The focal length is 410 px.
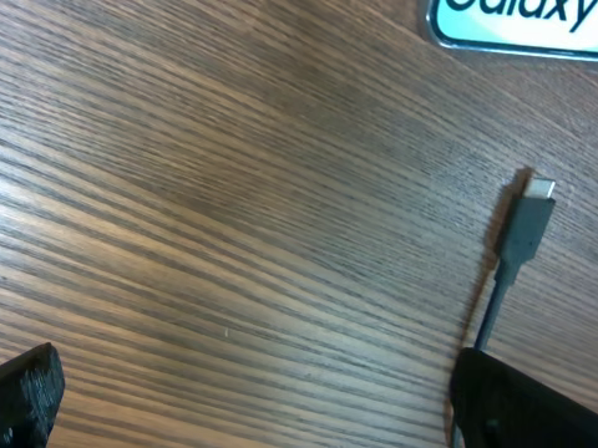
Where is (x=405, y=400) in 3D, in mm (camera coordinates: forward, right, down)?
(188, 48, 80)

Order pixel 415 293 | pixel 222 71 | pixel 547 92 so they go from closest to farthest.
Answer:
pixel 222 71
pixel 547 92
pixel 415 293

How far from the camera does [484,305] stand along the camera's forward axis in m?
0.168

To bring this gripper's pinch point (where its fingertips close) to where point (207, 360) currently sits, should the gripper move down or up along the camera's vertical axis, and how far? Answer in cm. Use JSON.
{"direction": "down", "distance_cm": 2.0}

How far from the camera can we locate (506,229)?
5.88 inches

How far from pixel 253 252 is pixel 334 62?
65mm

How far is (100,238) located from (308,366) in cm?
9.7

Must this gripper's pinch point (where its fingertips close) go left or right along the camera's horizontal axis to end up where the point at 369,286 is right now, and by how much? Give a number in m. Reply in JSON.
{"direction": "right", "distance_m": 0.035}

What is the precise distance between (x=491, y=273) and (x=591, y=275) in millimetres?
45

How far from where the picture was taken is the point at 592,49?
120 mm

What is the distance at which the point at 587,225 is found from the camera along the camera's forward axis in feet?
0.522

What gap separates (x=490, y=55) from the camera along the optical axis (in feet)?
0.400

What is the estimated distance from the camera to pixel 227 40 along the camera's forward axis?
0.106 meters

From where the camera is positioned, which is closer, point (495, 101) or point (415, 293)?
point (495, 101)

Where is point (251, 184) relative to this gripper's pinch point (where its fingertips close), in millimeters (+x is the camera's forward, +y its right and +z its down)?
(31, -6, -46)

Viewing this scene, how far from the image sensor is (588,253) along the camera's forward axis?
0.543 feet

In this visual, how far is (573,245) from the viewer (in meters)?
0.162

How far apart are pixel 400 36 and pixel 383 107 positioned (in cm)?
2.0

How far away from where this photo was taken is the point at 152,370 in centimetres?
15.4

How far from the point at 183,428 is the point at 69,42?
155 millimetres

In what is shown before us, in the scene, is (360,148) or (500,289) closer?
(360,148)

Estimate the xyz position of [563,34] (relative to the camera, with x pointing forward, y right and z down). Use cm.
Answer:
(11.7, 7.2, -5.2)

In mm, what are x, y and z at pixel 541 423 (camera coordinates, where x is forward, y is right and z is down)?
(71, 40, 33)

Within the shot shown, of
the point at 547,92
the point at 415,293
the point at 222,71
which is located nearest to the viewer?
the point at 222,71

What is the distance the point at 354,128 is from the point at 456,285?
0.078 m

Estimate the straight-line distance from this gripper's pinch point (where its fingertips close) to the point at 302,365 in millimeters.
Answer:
76

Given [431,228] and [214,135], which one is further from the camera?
[431,228]
